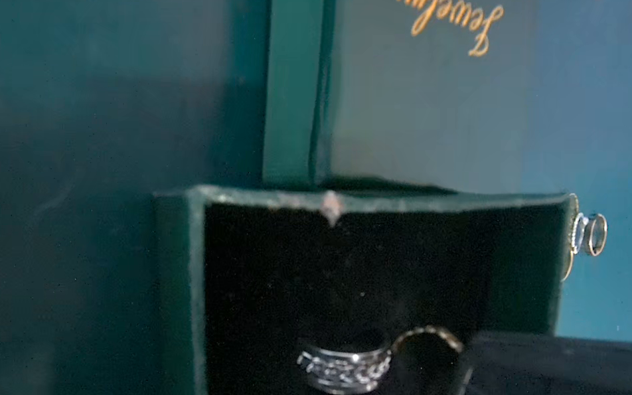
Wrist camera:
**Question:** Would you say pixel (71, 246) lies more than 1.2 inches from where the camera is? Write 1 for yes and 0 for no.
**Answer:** 1

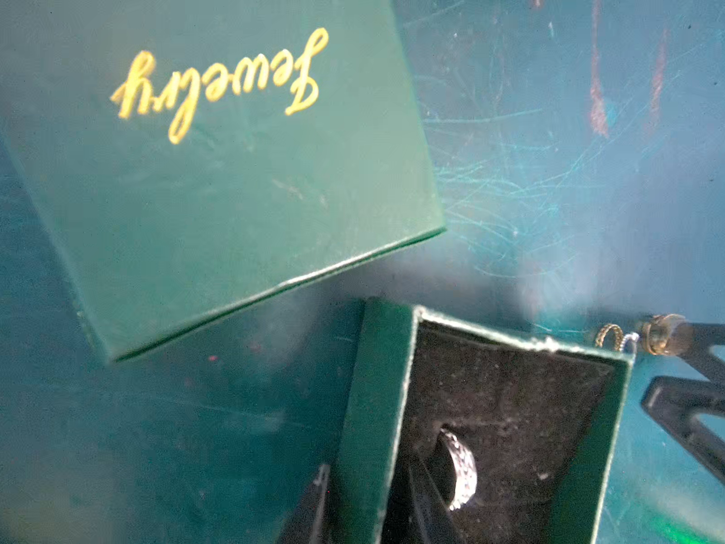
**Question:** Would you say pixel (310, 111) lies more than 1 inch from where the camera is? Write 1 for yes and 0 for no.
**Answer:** 1

